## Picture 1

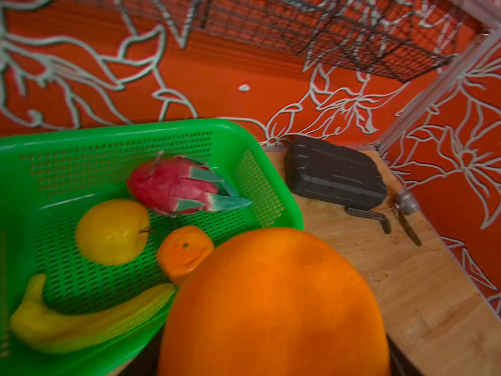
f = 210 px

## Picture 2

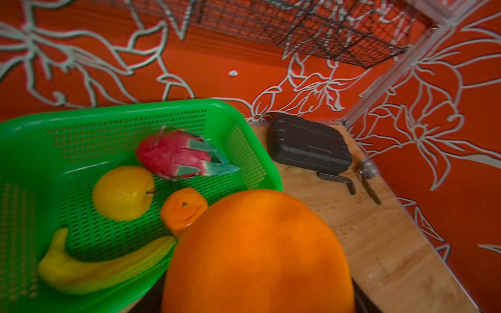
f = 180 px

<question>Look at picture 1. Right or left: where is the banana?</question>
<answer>Left</answer>
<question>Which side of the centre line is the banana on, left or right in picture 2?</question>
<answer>Left</answer>
